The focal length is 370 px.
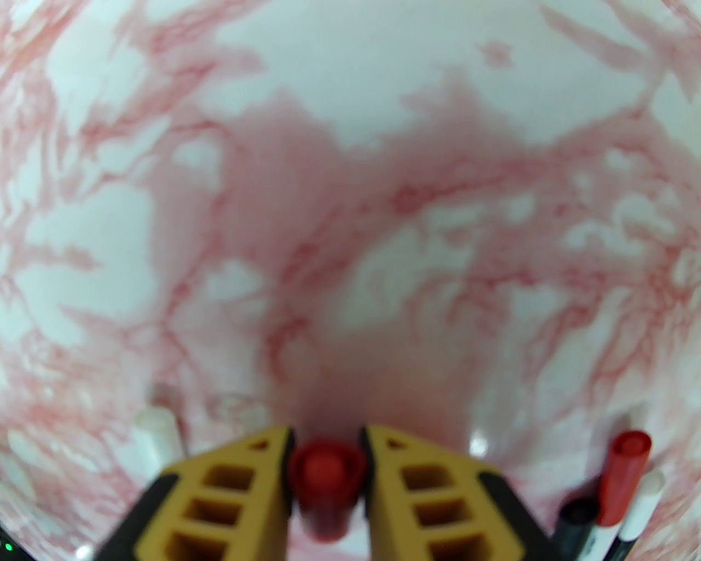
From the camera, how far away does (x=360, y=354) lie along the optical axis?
0.298 ft

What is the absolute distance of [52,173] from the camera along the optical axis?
10.3cm

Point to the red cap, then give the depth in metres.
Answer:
(327, 476), 0.070 metres

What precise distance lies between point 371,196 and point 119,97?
0.09 meters

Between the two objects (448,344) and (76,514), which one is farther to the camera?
(76,514)

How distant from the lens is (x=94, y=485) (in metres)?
0.12

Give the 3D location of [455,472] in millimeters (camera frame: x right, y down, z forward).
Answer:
(26, 43, 62)

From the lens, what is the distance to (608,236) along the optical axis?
0.08m

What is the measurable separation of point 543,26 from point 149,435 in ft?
0.55

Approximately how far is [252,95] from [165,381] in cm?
8.8

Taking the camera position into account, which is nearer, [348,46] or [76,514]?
[348,46]

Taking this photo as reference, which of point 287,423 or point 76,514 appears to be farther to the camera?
point 76,514

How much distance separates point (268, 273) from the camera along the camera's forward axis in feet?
0.30

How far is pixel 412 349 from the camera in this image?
0.291 feet

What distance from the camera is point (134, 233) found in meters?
0.10

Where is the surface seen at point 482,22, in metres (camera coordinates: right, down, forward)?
(0.043, -0.067, 0.077)

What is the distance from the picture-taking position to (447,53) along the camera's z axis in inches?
3.13

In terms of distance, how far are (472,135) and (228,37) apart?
74 mm
